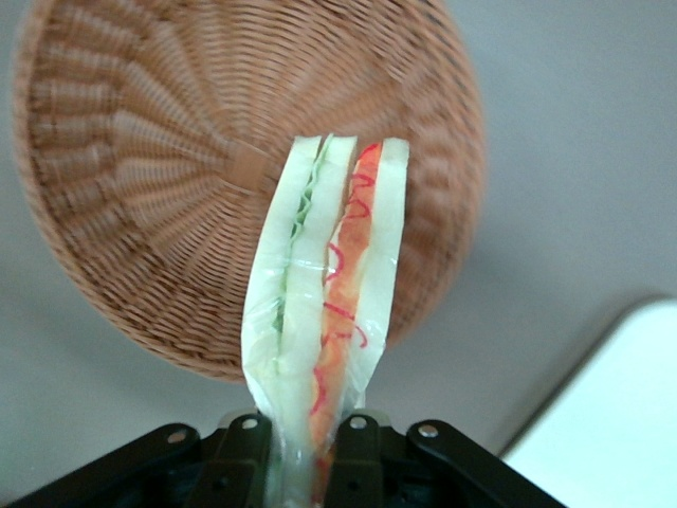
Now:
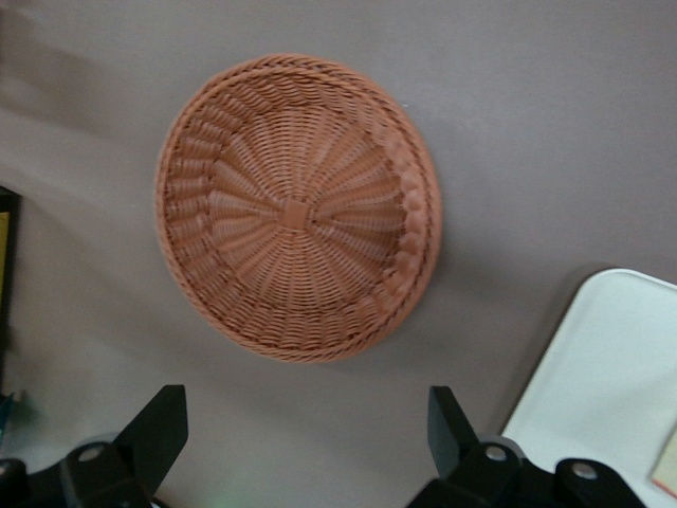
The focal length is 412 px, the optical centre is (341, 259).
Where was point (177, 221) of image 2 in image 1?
[54, 150]
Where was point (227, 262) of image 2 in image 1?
[137, 223]
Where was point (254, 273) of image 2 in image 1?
[176, 244]
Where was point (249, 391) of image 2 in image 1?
[156, 398]
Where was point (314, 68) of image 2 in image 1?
out of view
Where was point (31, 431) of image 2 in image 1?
out of view
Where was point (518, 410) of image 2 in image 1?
[509, 455]
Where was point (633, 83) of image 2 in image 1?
out of view
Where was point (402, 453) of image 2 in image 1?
hidden
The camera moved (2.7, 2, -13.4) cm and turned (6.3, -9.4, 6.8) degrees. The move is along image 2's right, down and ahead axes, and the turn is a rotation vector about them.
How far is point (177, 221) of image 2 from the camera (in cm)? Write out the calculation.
Match in image 1: (54, 150)
Lens distortion: small
Without the rotation = (54, 150) rotated by (-6.3, 9.4, -6.8) degrees = (142, 232)
Parallax in x = 142 - 177 = -35 px
Pixels from centre = 142 - 341 = -199 px
Depth = (focal length × move right - pixels from centre × move ahead) / parallax = (412 × 2.7 - (-199) × (-13.4)) / (-35) = (1112.4 - 2666.6) / (-35) = -1554.2 / (-35) = 44.4 cm
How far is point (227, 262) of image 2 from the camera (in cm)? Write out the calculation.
Match in image 1: (137, 223)
Lens distortion: small
Without the rotation = (137, 223) rotated by (-6.3, 9.4, -6.8) degrees = (215, 288)
Parallax in y = 288 - 262 = 26 px
Pixels from centre = 288 - 259 = 29 px
Depth = (focal length × move down - pixels from centre × move ahead) / parallax = (412 × 2 - 29 × (-13.4)) / 26 = (824 - (-388.6)) / 26 = 1212.6 / 26 = 46.6 cm
